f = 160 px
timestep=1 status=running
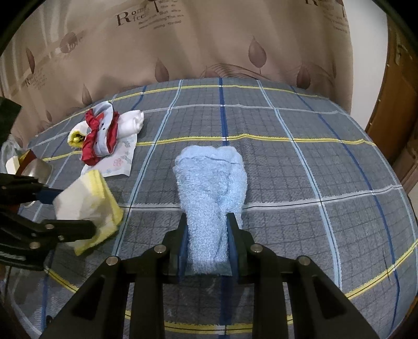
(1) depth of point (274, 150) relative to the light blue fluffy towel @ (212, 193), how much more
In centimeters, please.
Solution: Approximately 8.5 cm
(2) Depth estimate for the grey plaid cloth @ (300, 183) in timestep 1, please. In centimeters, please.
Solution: Approximately 16.3 cm
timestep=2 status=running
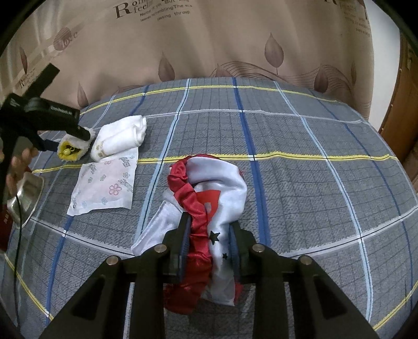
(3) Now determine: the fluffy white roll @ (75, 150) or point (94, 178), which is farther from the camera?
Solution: The fluffy white roll @ (75, 150)
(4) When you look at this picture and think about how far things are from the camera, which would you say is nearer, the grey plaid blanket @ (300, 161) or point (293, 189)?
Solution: Point (293, 189)
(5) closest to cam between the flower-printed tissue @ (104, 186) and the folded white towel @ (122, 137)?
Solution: The flower-printed tissue
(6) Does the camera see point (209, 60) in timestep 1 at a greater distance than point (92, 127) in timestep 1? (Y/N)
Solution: Y
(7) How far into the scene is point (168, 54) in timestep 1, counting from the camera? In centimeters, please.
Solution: Approximately 32.6 cm
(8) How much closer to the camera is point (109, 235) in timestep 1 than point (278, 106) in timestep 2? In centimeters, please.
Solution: 12.3 cm
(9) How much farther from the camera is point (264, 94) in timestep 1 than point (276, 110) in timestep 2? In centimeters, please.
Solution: 8.0 cm
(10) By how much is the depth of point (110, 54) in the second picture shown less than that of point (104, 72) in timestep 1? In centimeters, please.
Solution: 7.2 cm
